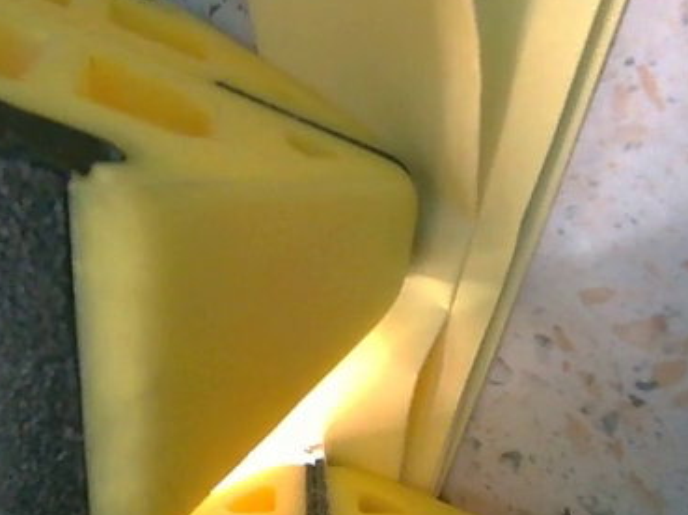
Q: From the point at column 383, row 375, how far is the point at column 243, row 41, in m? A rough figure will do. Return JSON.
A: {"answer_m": 0.04}
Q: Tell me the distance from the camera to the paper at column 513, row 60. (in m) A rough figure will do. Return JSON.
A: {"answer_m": 0.07}
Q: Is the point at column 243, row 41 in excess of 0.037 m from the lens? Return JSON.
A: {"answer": true}
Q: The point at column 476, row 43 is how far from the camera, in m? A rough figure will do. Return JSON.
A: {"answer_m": 0.07}
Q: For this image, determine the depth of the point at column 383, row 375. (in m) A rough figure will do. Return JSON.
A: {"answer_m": 0.08}
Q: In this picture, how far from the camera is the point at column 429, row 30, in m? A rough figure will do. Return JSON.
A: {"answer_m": 0.07}
